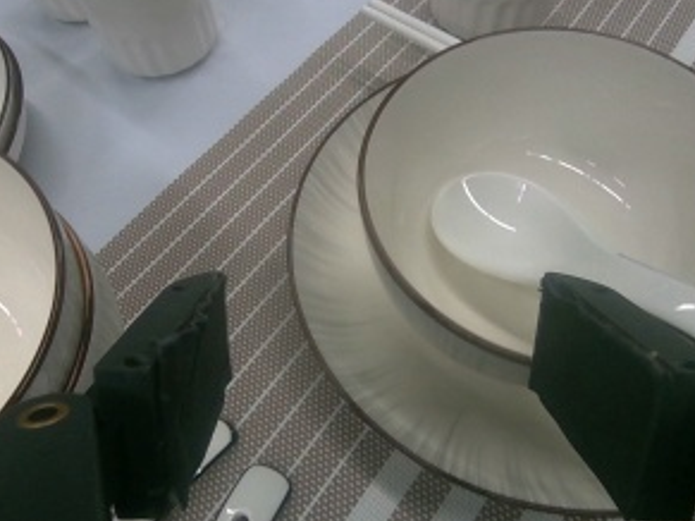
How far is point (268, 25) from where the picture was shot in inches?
11.48

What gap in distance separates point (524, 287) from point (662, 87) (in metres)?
0.076

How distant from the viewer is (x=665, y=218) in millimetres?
174

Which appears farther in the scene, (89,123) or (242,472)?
(89,123)

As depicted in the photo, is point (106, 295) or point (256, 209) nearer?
point (106, 295)

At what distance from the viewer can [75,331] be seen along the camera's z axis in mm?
134

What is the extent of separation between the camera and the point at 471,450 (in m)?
0.165

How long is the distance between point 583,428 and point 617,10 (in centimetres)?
28.0

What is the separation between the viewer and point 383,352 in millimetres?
188

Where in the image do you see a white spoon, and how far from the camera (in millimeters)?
(509, 228), 182 millimeters

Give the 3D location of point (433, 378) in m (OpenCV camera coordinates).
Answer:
(0.030, 0.042, 0.185)

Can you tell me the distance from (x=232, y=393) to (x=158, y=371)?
0.434 feet

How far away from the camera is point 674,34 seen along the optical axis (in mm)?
274

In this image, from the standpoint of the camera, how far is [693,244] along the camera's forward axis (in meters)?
0.162

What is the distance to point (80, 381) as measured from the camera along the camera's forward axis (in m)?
0.133

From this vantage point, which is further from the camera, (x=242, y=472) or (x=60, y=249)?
(x=242, y=472)

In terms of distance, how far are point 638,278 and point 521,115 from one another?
0.248 ft

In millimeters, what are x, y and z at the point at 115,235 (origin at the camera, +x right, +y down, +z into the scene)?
(-104, -11, 229)
